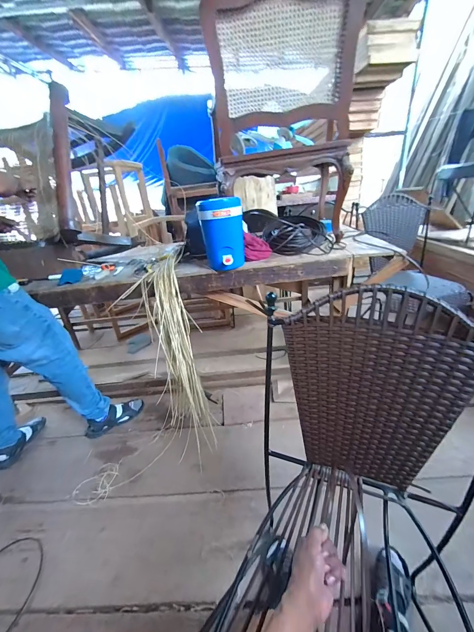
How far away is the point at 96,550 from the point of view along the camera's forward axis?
0.925m

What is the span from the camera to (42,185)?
1.145 meters

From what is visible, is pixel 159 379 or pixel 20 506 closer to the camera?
pixel 20 506

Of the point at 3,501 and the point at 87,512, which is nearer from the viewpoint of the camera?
the point at 87,512

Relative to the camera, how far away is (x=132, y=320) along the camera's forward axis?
86.57 inches

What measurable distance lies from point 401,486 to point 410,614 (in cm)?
44.6

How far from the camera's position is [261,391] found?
1488 millimetres

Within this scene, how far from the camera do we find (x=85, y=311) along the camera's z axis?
102.44 inches

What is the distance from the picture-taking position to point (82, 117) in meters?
1.227

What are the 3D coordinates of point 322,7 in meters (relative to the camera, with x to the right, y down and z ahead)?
(0.279, -1.007, 0.878)

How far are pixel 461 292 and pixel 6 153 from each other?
115.77 inches

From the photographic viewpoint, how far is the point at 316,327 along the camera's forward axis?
0.541 m

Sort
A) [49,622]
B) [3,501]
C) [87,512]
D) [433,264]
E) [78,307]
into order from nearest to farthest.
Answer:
[49,622]
[87,512]
[3,501]
[433,264]
[78,307]

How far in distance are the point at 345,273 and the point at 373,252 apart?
129mm

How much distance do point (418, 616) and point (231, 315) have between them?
5.864 ft

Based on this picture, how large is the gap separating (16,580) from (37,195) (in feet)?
4.811

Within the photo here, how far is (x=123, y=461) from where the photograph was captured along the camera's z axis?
3.903ft

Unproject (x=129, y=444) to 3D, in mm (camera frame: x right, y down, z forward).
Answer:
(-511, 609, 1279)

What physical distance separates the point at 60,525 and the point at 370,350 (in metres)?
1.255

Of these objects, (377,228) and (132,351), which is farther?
(132,351)

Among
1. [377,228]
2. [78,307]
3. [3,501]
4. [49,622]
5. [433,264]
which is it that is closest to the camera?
[49,622]

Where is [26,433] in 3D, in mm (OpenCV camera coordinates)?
(-1059, 588, 1348)

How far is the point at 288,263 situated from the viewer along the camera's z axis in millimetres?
1091
